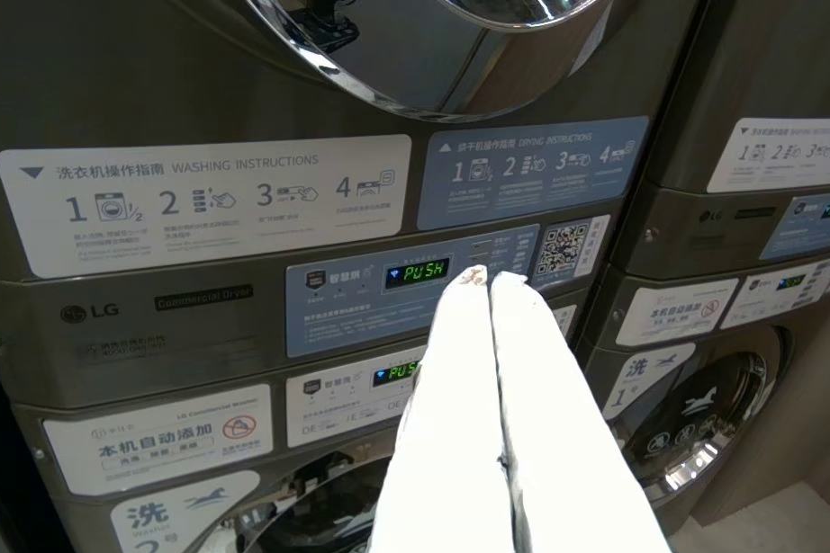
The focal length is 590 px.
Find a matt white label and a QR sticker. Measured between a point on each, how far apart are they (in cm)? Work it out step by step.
Matt white label: at (148, 205), depth ≈ 41.4 cm
QR sticker: at (563, 241), depth ≈ 67.7 cm
Offset in the image plane ≈ 35.2 cm
Depth offset = 67.7 - 41.4 = 26.3 cm
Total distance = √(offset in the image plane² + depth offset²) = √(35.2² + 26.3²) = 43.9 cm
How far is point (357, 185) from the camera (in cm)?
48.3
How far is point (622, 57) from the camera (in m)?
0.552
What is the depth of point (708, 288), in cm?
86.2
